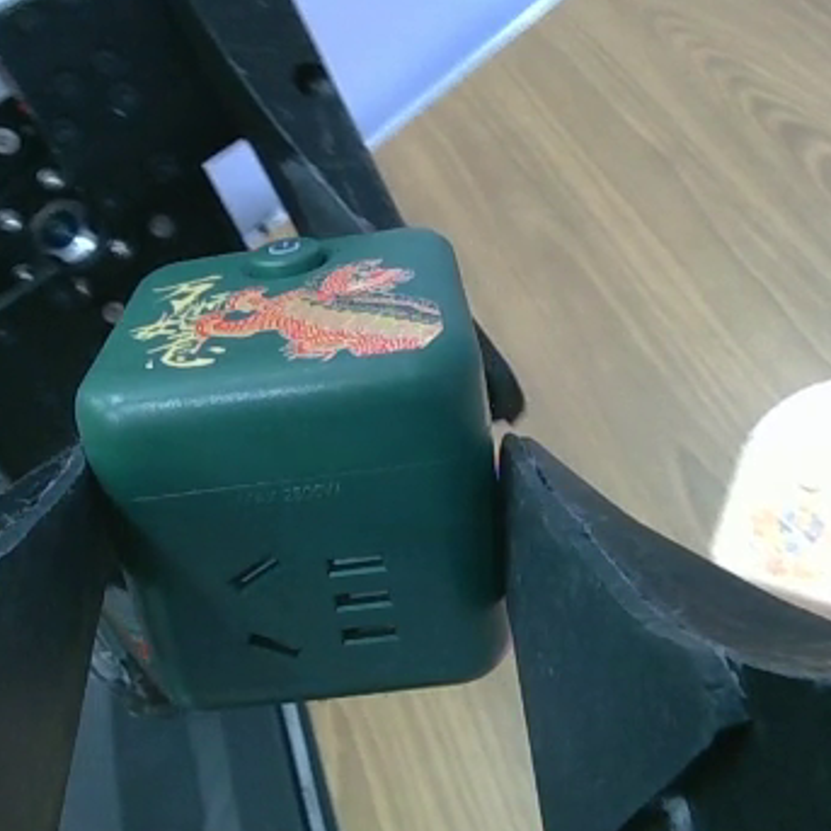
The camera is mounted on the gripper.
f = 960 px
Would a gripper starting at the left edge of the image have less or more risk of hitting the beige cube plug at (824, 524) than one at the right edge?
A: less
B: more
A

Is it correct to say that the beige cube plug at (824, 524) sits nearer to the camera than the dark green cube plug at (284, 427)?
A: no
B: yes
A

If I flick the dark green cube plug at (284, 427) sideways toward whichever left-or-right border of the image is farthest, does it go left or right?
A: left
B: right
B

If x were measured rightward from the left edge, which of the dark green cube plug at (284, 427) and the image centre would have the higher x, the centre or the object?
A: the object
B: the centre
B

